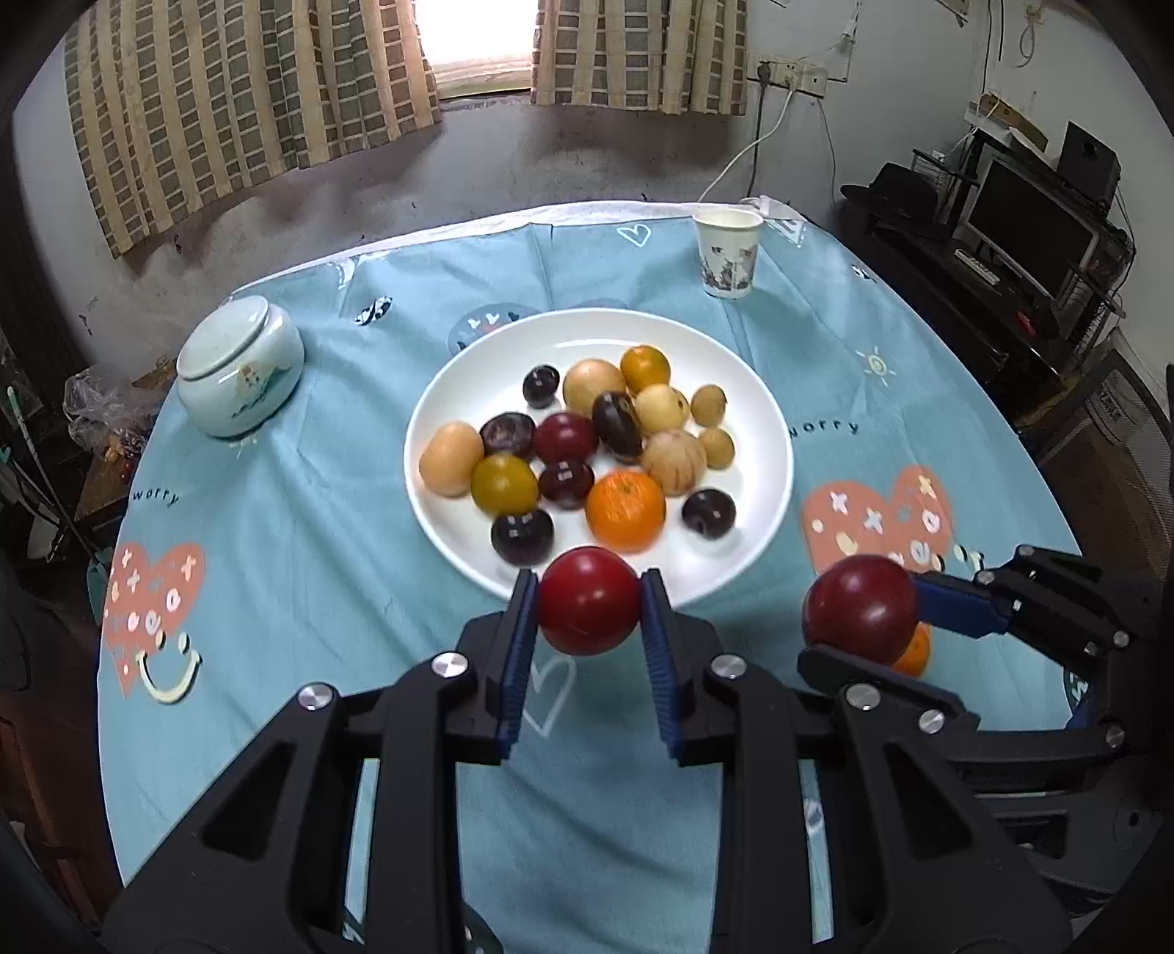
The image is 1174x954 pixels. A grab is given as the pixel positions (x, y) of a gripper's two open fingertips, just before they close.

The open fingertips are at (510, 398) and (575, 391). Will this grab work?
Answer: Yes

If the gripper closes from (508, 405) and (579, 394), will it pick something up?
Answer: Yes

